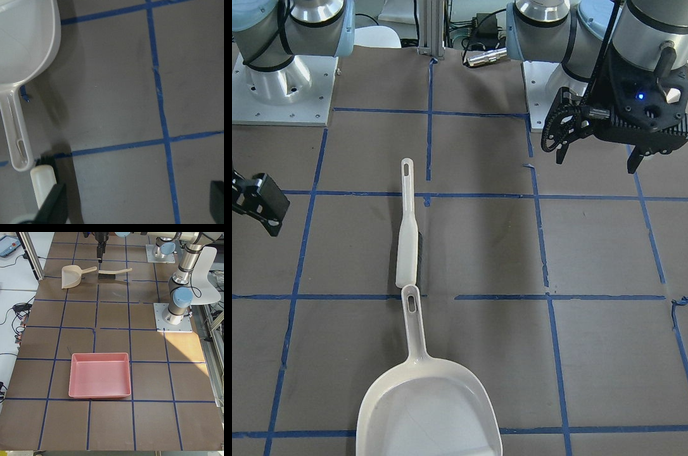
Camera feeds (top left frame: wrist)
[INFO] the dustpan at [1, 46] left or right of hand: left
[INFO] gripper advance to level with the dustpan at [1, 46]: 0.29 meters
